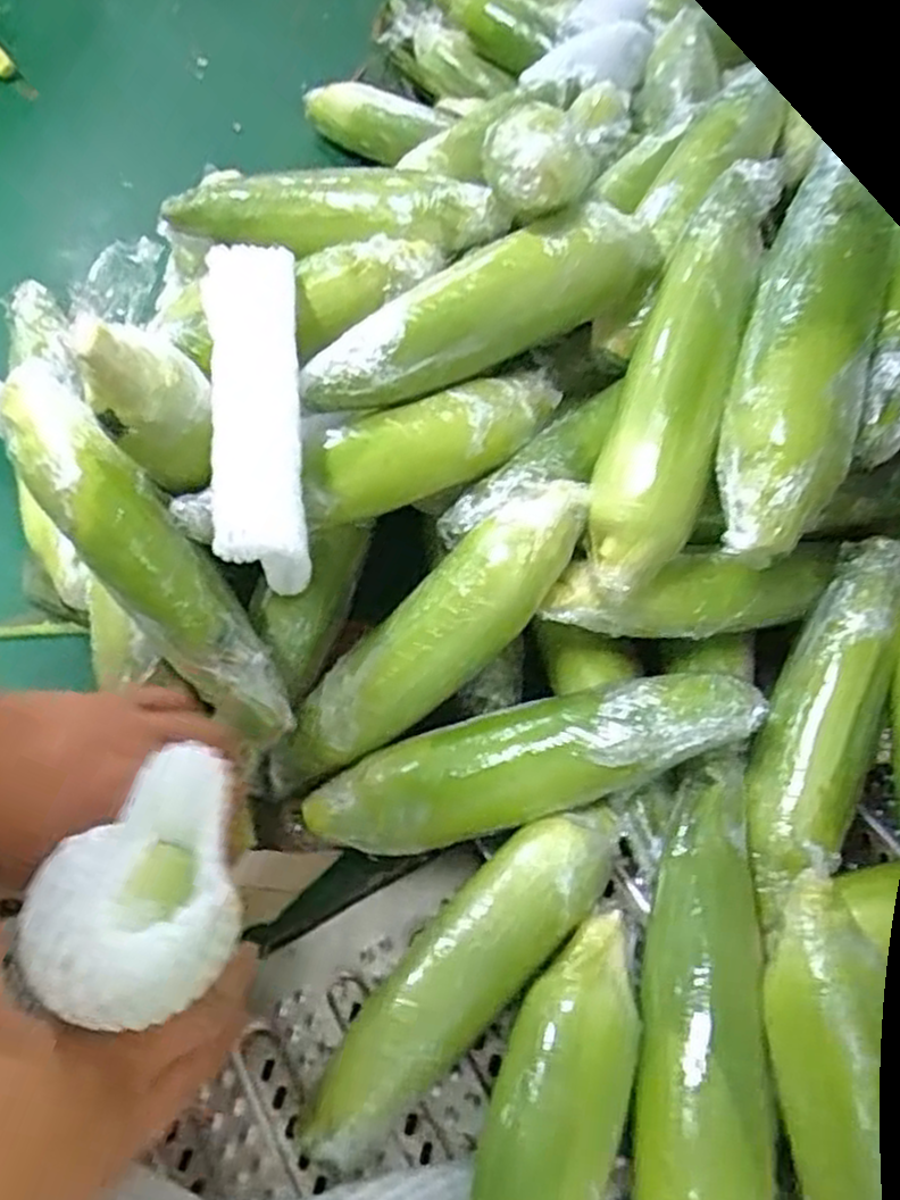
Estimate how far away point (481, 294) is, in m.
0.437
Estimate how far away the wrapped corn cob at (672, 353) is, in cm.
43.3
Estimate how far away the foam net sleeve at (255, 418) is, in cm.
44.9
